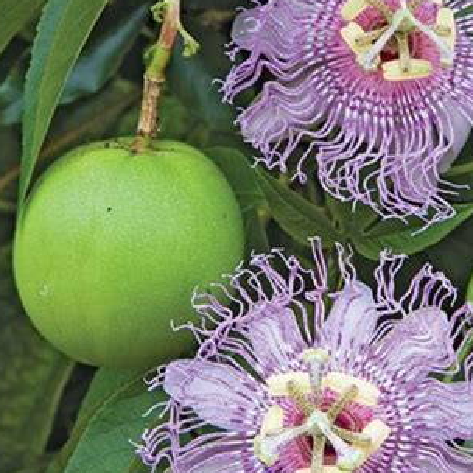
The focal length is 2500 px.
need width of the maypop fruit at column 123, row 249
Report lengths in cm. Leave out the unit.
4.5

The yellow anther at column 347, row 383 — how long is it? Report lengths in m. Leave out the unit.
0.011

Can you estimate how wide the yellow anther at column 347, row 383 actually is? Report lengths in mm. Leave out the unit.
4

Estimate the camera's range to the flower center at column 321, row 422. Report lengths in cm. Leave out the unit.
46.7

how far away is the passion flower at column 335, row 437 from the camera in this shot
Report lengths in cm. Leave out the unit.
46.7

